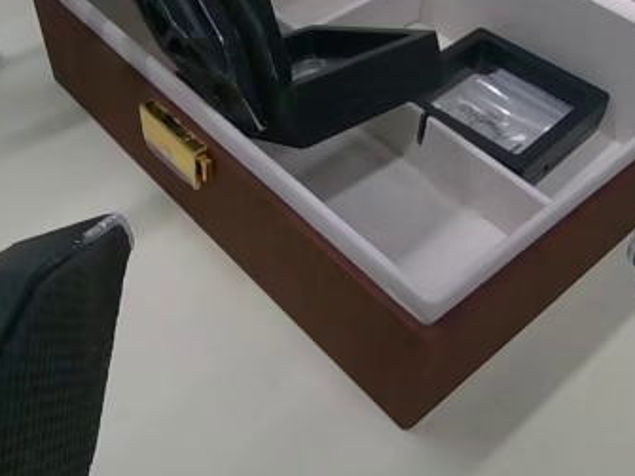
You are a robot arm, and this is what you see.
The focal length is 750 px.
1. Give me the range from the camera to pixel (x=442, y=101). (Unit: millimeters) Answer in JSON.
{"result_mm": 309}
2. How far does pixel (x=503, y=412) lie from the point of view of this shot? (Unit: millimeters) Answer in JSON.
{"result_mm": 238}
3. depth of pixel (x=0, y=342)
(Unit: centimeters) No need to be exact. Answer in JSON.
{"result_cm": 7}
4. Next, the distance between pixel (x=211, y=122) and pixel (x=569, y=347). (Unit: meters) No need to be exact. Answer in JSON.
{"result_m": 0.14}
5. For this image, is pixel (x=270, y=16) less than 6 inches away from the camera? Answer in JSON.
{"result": false}
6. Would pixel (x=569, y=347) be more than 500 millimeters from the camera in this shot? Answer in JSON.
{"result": false}
